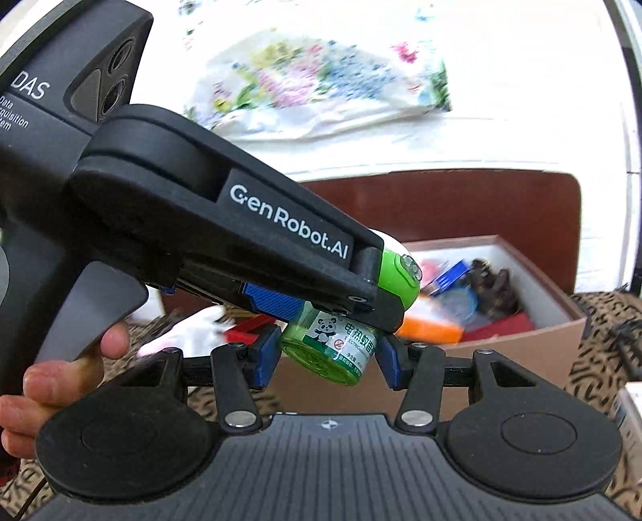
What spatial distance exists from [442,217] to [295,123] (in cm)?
29.1

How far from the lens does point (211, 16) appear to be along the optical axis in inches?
16.51

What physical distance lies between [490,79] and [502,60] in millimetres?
59

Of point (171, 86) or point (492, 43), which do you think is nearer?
point (492, 43)

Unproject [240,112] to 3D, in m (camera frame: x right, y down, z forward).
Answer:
(-0.156, -0.257, 0.463)

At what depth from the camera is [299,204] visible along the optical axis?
0.229 feet

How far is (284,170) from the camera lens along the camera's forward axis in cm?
51.3

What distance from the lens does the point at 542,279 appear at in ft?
0.90

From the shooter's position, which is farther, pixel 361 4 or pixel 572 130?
pixel 572 130

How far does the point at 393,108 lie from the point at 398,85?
1.82 inches

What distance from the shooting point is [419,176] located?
45.8 centimetres

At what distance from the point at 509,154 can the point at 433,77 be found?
0.654 ft

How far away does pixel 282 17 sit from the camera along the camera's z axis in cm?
38.4

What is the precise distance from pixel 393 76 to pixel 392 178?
16.7cm

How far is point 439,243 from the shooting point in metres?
0.47

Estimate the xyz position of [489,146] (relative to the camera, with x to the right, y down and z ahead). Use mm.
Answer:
(287, -202, 458)

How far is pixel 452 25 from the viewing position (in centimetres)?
39.9

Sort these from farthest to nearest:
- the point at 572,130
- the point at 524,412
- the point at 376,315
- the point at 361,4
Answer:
1. the point at 572,130
2. the point at 361,4
3. the point at 376,315
4. the point at 524,412

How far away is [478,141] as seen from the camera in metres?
0.46

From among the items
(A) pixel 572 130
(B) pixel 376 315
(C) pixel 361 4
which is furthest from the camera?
(A) pixel 572 130

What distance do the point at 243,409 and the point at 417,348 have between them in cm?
6.2

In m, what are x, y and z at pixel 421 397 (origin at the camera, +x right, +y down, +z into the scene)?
(0.022, 0.034, 0.066)
